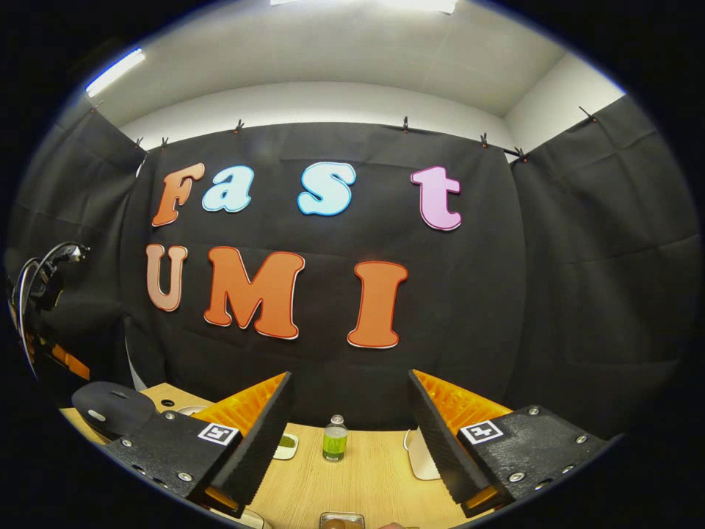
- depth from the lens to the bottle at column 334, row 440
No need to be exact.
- Roughly 0.42 meters.
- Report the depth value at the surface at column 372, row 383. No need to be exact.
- Roughly 0.68 meters.
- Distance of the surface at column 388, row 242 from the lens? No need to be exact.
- Roughly 0.78 meters.
